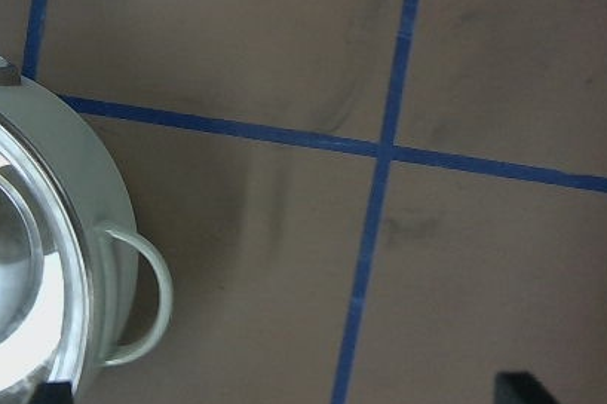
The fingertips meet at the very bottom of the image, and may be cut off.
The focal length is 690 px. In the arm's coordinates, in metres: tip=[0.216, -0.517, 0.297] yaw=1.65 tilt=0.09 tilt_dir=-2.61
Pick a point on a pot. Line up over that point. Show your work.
Pot: pixel (92, 213)
Where the gripper would land: (264, 216)
Offset right in the picture ≈ -0.090 m
Offset up in the picture ≈ 0.017 m
Picture right, in the arm's axes = (cos(yaw), sin(yaw)) = (cos(1.65), sin(1.65)) = (-0.079, 0.997)
Picture up, in the arm's axes = (-sin(yaw), cos(yaw)) = (-0.997, -0.079)
Move = offset right * picture right + offset up * picture up = -0.090 * (-0.079, 0.997) + 0.017 * (-0.997, -0.079) = (-0.010, -0.091) m
New position = tip + move = (0.216, -0.517) + (-0.010, -0.091) = (0.206, -0.608) m
Length of the move = sqrt((-0.010)^2 + (-0.091)^2) = 0.092 m
Lined up before the move (within 0.02 m)? 0.092 >= 0.02, so no
